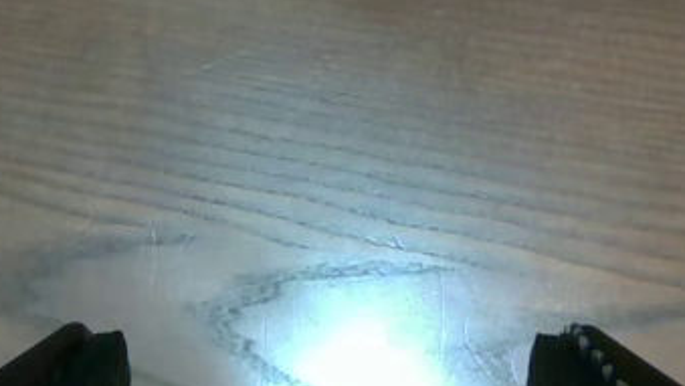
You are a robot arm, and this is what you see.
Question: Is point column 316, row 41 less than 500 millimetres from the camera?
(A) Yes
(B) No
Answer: A

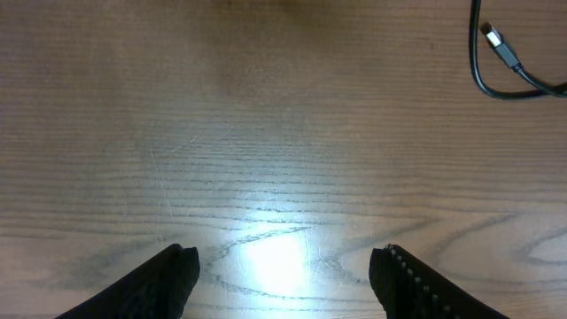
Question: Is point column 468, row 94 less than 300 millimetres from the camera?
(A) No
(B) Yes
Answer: B

